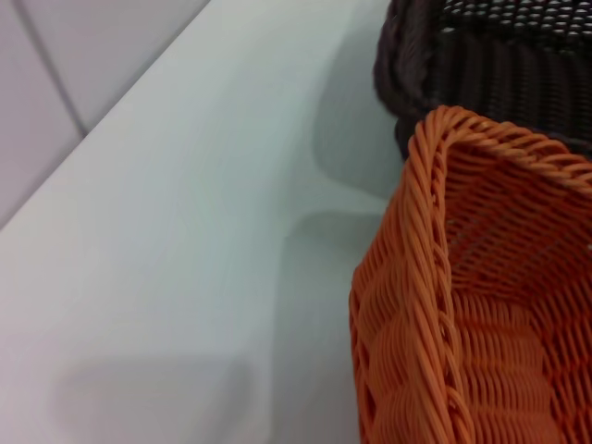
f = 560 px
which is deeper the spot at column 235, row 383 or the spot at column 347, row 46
The spot at column 347, row 46
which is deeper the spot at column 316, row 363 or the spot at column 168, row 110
The spot at column 168, row 110
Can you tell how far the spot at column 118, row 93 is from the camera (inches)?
17.6 inches
